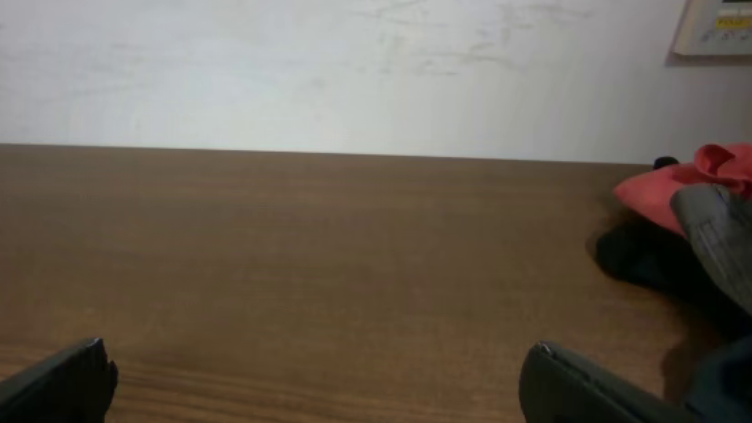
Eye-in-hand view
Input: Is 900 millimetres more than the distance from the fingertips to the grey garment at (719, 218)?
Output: Yes
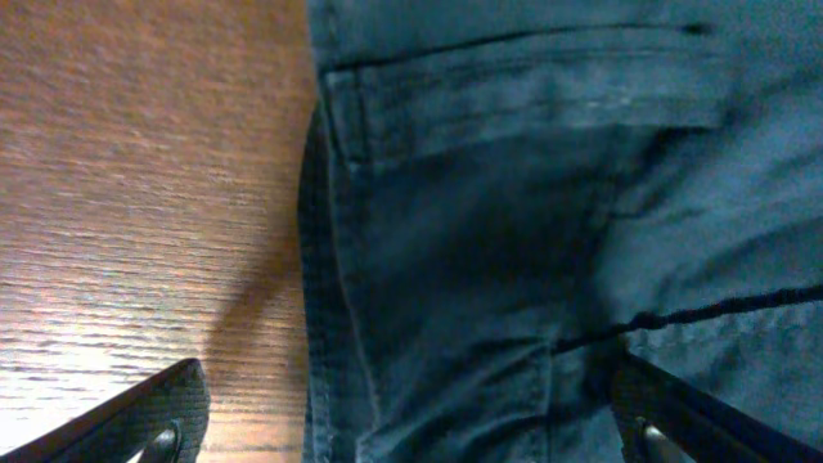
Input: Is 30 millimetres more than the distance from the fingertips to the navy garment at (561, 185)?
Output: No
